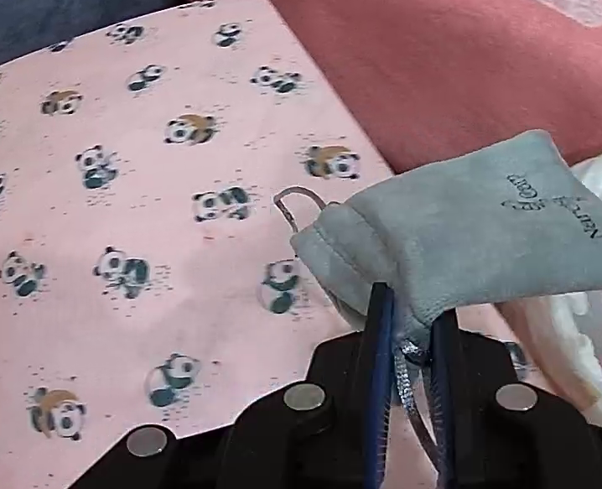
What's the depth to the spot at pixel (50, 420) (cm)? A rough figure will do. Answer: The depth is 24 centimetres.
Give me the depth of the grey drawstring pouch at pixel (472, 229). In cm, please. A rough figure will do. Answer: 12 centimetres from the camera.
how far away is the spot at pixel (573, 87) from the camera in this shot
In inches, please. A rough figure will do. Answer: The spot at pixel (573, 87) sits about 14 inches away.
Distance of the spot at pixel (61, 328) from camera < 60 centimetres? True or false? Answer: True.
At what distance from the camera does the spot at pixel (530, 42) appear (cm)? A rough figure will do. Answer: It's 35 centimetres away.
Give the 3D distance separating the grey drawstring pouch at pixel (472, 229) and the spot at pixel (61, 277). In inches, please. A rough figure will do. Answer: Close to 10 inches.
